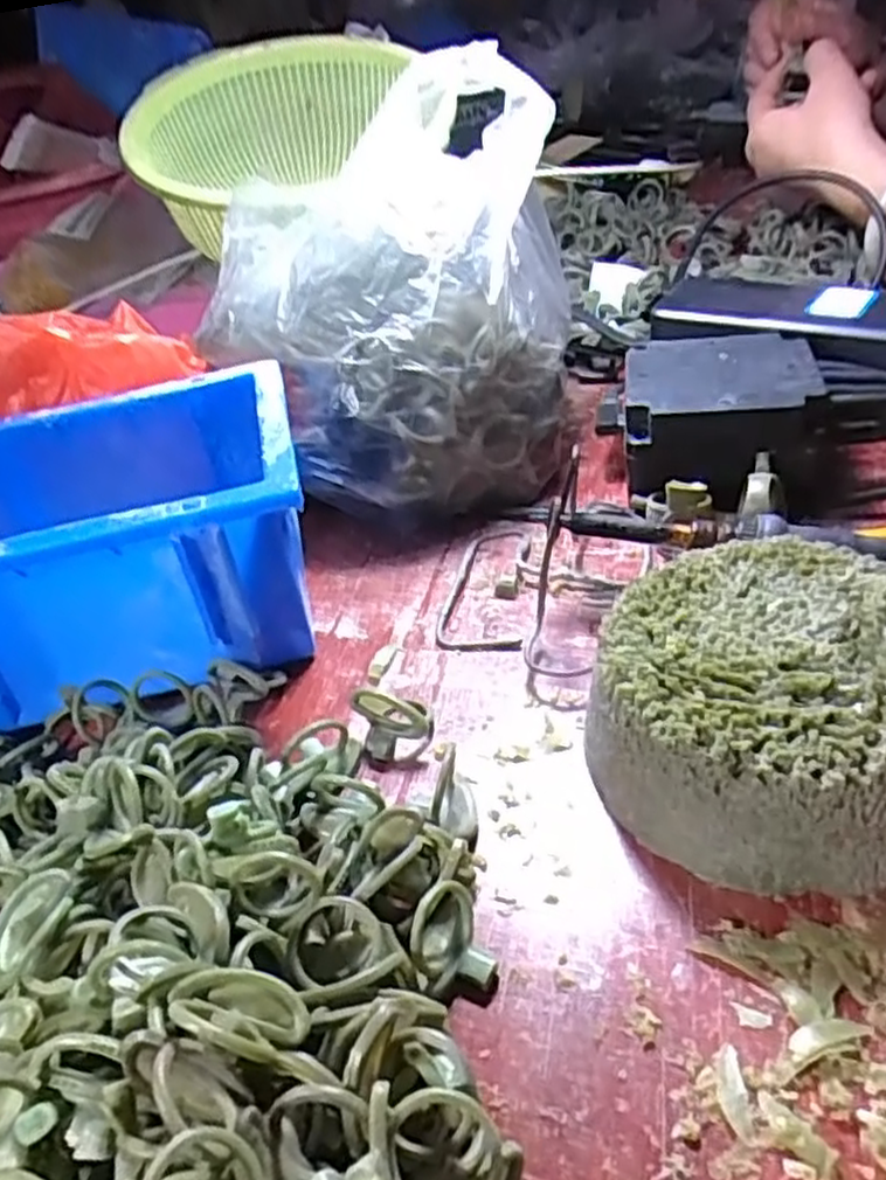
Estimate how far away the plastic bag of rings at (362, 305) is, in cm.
39.8
